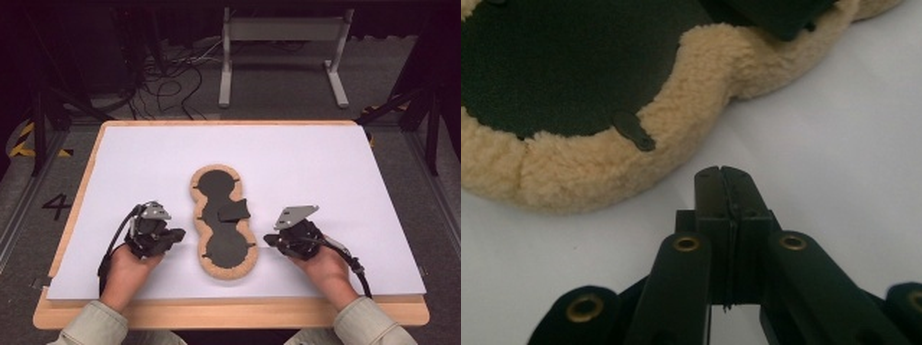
Range to point [865, 84]? Measure in millimetres. Digits only.
159
Does the camera see point [687, 184] at a greater distance than the fleece at [582, 173]? Answer yes or no.
yes
what is distance of point [876, 248] to the camera
Measure in millimetres. Digits only.
125
Give the 3D distance separating the fleece at [582, 173] and point [571, 143]. Measure in millimetres. Digits only.
12
